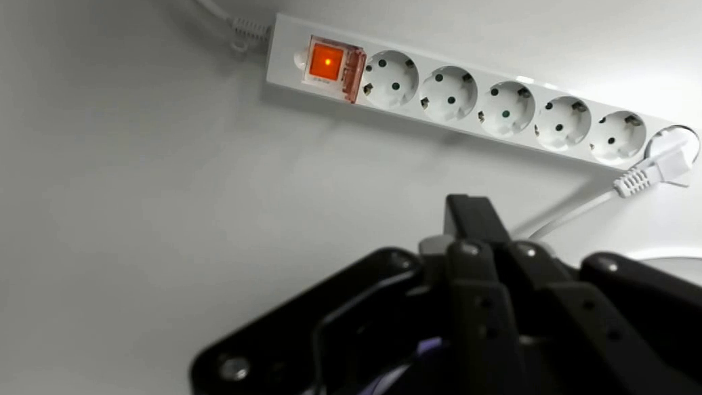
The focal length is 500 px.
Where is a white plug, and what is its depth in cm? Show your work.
Position in the image: (672, 165)
Edges: (636, 193), (690, 132)
Apparent size = sqrt((690 - 636)^2 + (193 - 132)^2) = 81 px
Physical size ≈ 5.8 cm
Depth = focal length * physical size / apparent size = 500 * 5.8 / 81 = 35.8 cm
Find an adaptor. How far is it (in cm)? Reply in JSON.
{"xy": [478, 99], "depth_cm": 34.9}
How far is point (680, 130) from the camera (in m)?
0.356
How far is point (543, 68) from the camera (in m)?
0.380
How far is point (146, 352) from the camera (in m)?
0.475
